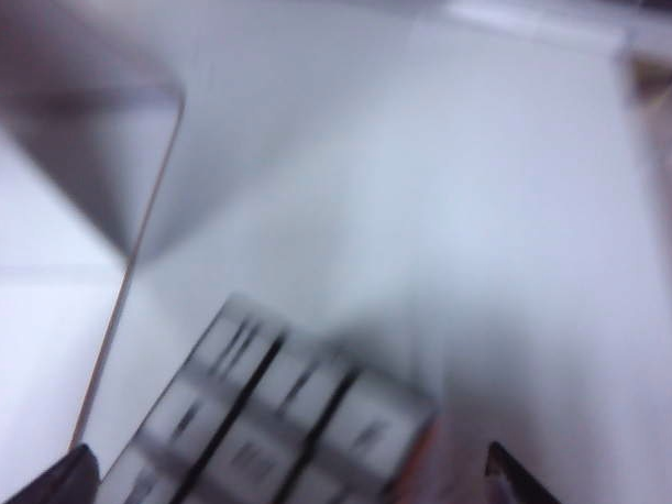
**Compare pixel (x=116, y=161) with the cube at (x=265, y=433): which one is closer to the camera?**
The cube at (x=265, y=433).

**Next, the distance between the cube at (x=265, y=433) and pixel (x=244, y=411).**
Approximately 0.3 inches.

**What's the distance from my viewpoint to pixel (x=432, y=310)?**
Approximately 6.7 inches.

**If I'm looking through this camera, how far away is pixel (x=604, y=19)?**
Approximately 8.4 inches.

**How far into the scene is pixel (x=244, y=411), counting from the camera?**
Approximately 4.2 inches.

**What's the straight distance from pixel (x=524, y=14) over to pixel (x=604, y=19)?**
Approximately 1.3 inches.

